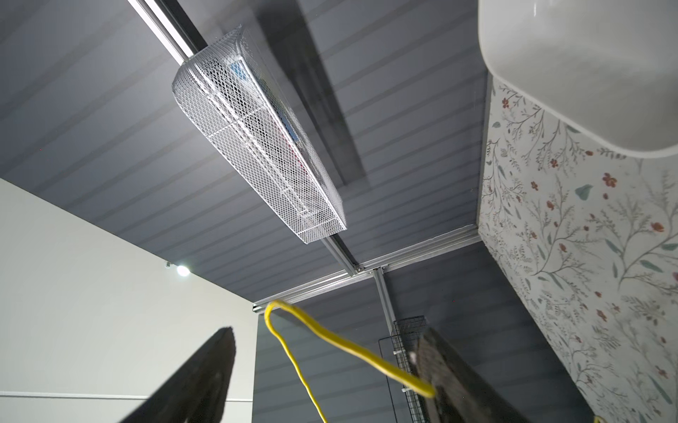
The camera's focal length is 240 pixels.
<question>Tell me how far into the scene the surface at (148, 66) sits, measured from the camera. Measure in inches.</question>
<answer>about 14.9 in</answer>
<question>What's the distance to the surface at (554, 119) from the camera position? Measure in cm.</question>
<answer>about 32.7 cm</answer>
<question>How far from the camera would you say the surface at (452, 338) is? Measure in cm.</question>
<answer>about 71.7 cm</answer>
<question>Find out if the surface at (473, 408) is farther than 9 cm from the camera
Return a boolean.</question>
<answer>false</answer>
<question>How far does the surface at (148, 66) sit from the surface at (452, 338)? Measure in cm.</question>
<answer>about 94.8 cm</answer>
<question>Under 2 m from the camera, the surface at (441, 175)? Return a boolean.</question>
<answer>true</answer>
